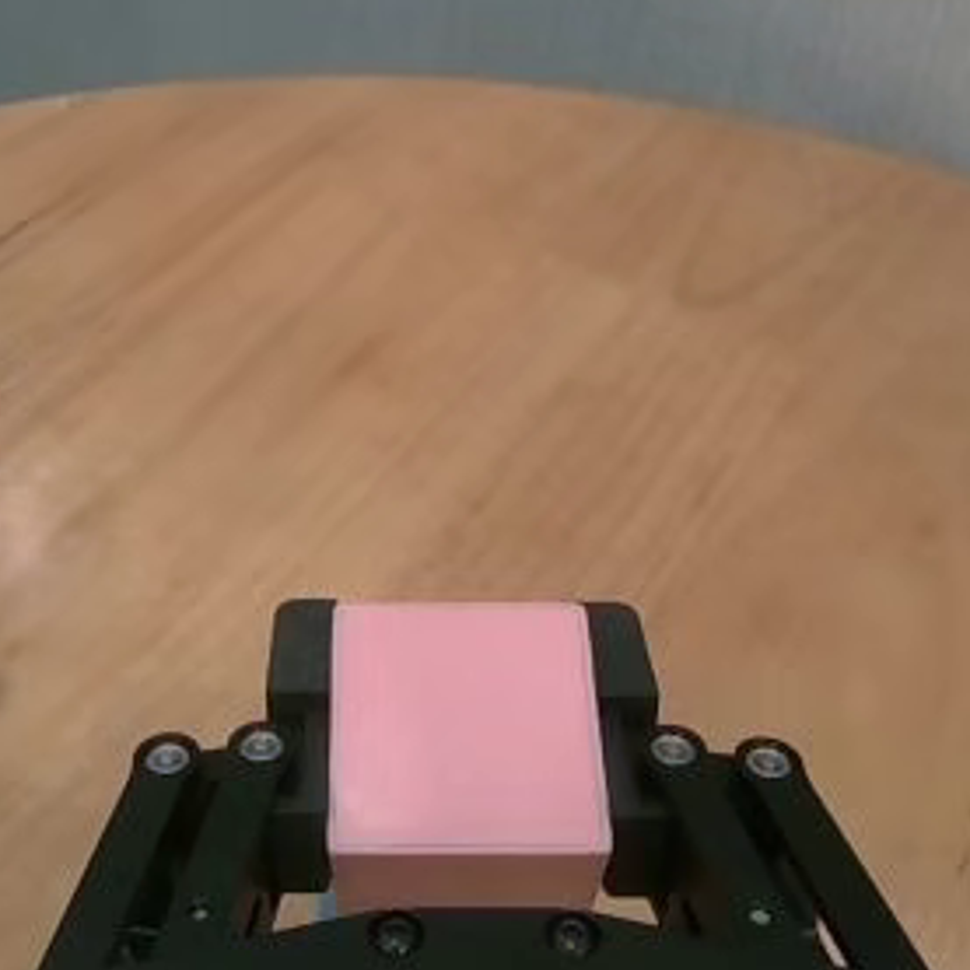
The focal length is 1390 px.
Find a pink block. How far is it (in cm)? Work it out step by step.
Pixel: (470, 768)
Endpoints: (330, 758), (600, 758)
Size in the image = 600 - 330 = 270 px
Real size ≈ 2.8 cm
Depth = focal length × real size / size in the image = 1390 × 2.8 / 270 = 14.4 cm
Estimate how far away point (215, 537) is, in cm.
28.4
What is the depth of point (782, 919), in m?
0.114
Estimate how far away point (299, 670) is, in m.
0.151
